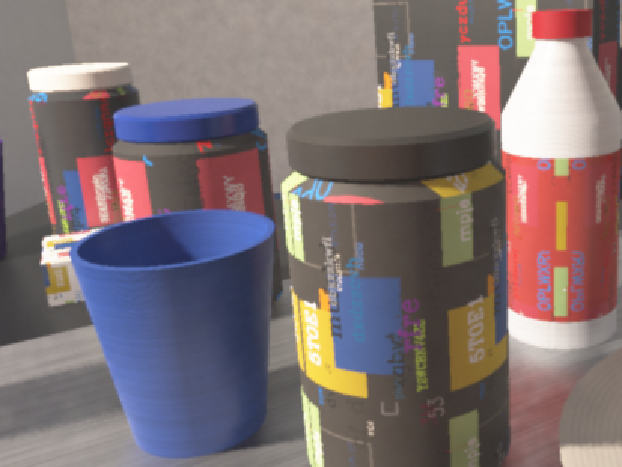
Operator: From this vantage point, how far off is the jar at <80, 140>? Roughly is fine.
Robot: Approximately 22 in
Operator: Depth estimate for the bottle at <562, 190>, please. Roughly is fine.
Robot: Approximately 14 in
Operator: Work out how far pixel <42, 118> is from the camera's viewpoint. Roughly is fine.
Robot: Approximately 22 in
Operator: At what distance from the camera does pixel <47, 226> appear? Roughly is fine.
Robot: Approximately 28 in
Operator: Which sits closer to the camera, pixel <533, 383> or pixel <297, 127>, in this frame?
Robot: Pixel <297, 127>
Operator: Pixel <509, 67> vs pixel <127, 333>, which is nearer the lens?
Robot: Pixel <127, 333>
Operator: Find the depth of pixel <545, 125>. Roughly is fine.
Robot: Approximately 14 in
